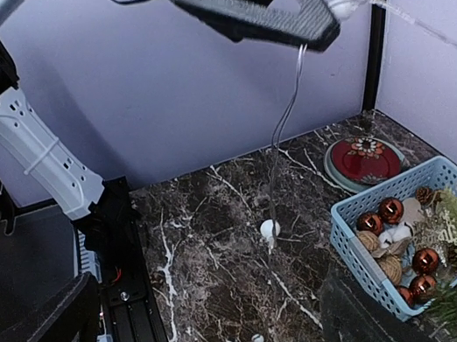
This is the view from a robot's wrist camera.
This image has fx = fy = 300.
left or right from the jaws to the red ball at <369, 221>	right
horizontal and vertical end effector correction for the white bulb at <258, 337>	6.7cm right, 30.6cm down
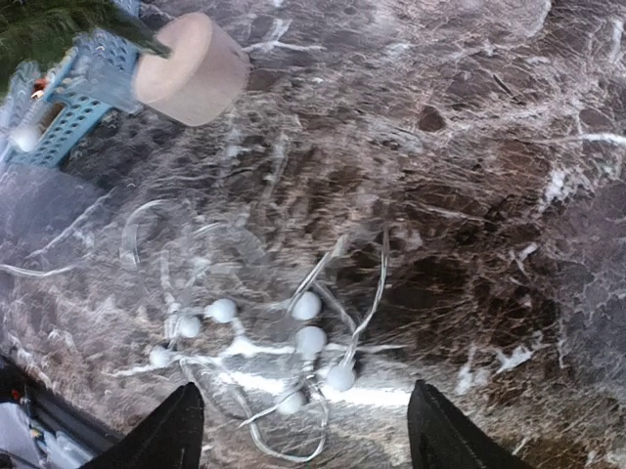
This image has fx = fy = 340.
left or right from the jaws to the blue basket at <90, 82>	left
